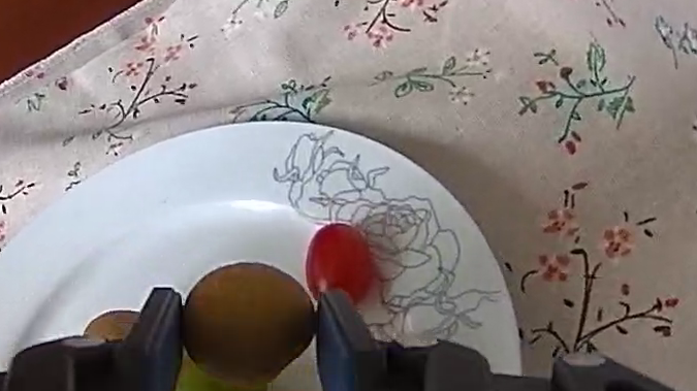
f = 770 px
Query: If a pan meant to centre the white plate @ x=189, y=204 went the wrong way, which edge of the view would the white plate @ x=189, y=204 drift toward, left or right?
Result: left
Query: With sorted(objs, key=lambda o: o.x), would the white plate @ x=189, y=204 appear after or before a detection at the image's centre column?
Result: before
